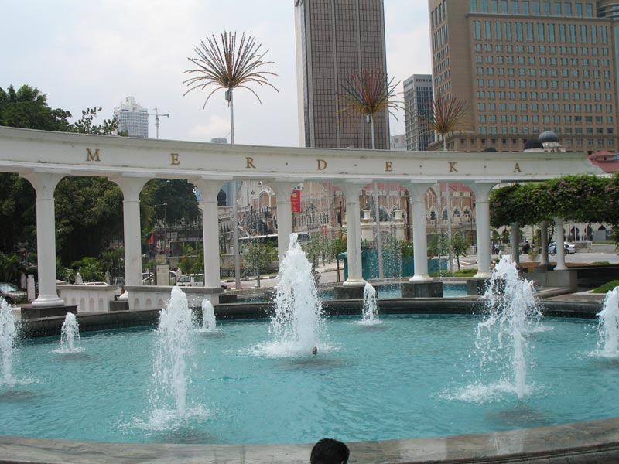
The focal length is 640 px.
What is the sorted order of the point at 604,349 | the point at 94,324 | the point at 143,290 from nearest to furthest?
the point at 604,349, the point at 94,324, the point at 143,290

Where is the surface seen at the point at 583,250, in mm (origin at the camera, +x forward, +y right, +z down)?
(62750, 26806, 1858)

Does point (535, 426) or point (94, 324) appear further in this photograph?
point (94, 324)

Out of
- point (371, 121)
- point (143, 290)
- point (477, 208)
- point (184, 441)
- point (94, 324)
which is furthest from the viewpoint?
point (371, 121)

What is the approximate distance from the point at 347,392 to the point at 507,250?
56.7 meters

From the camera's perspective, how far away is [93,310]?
2080 centimetres

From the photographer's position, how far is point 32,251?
39781 millimetres

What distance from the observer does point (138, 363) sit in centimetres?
1166

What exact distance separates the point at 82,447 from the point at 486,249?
790 inches

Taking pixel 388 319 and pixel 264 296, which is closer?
pixel 388 319

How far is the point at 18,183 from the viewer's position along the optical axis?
1289 inches

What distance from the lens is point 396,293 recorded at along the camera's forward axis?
27.1 meters

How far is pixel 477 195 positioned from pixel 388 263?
12.7 m

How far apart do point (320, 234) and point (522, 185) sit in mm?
45784

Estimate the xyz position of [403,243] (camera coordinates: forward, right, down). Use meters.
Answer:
(40.09, 5.89, 0.75)

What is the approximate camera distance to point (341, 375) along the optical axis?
1012 centimetres

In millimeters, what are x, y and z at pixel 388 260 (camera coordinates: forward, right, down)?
(35812, 4436, 1580)

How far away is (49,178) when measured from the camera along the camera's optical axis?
1755 cm

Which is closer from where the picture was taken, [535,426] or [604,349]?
[535,426]

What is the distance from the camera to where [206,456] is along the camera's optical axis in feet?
16.3

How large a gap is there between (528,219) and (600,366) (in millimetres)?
12915

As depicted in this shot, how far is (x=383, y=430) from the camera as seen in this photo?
7133mm

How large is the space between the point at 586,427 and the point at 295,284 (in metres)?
9.24
